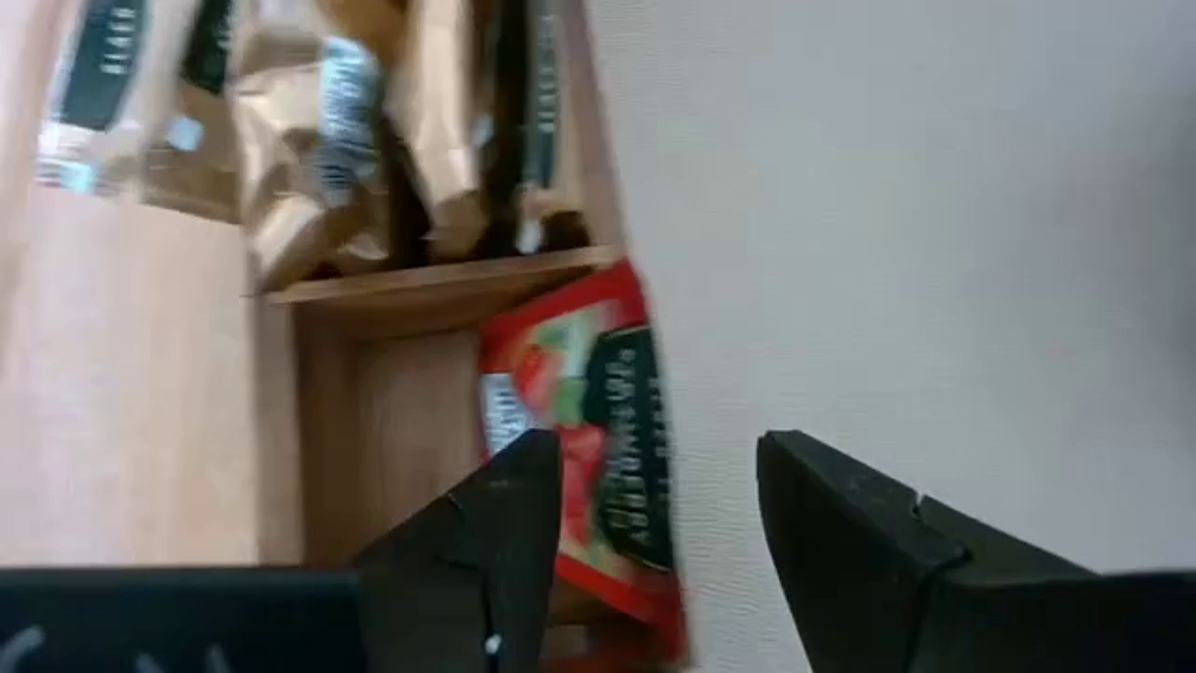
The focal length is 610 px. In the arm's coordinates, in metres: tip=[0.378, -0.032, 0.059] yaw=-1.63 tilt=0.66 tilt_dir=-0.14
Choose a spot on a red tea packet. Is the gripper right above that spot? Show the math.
Red tea packet: at (583, 440)
Spot straight below the gripper: (660, 442)
Error right in the picture ≈ -0.013 m
Error up in the picture ≈ 0.001 m
Picture right, in the arm's axes = (cos(yaw), sin(yaw)) = (cos(-1.63), sin(-1.63)) = (-0.059, -0.998)
Picture up, in the arm's axes = (-sin(yaw), cos(yaw)) = (0.998, -0.059)
Move = error right × picture right + error up × picture up = -0.013 × (-0.059, -0.998) + 0.001 × (0.998, -0.059) = (0.002, 0.013) m
New position = tip + move = (0.378, -0.032) + (0.002, 0.013) = (0.380, -0.019) m
Length of the move = √(0.002² + 0.013²) = 0.013 m
Lined up (within 0.02 m)? 0.013 < 0.02, so yes
